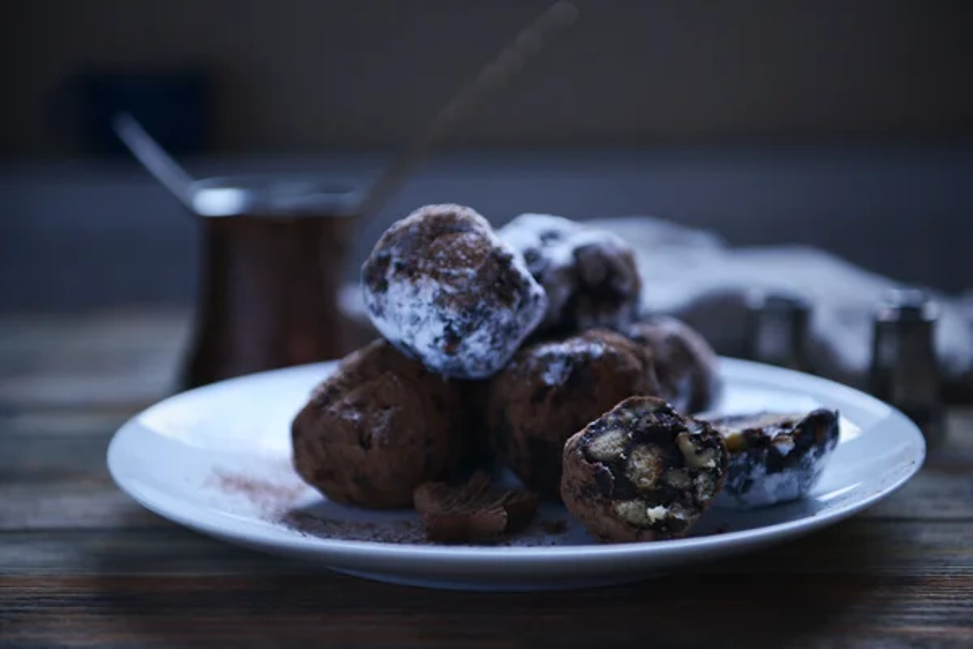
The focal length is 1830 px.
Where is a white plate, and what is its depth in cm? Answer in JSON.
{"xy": [284, 515], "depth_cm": 46.0}
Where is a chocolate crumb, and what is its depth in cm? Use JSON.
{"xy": [472, 510], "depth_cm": 43.7}
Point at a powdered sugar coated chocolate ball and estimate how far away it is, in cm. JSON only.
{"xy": [451, 292], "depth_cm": 45.3}
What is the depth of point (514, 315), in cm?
45.9
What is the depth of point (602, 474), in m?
0.415
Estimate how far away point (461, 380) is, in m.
0.479
